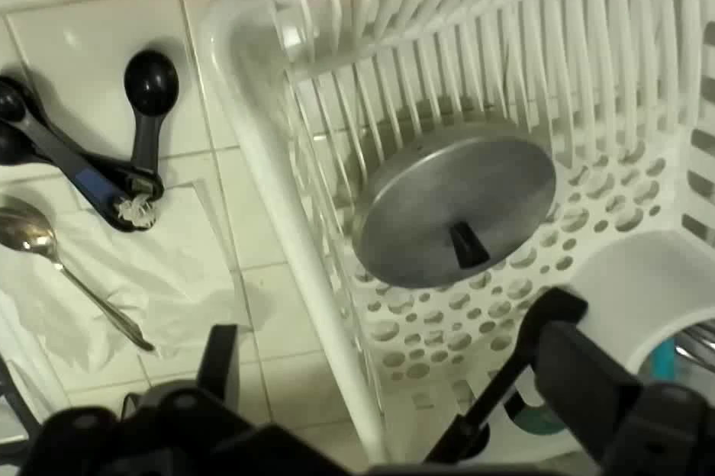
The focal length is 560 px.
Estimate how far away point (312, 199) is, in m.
0.44
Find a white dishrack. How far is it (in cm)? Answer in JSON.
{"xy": [283, 217], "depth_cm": 33.1}
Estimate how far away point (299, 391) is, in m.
0.59
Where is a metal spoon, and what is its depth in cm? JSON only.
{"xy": [92, 296], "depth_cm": 48.0}
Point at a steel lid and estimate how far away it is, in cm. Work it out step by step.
Pixel: (466, 201)
Edges: (359, 261), (543, 147)
Span in the image = √((543 - 359)² + (261 - 147)²) = 216 px
Physical span ≈ 15.0 cm
Distance from the camera = focal length · physical span / span in the image = 560 · 15.0 / 216 = 38.9 cm
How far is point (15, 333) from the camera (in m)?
0.51
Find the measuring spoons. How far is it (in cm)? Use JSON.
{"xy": [96, 187], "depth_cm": 41.1}
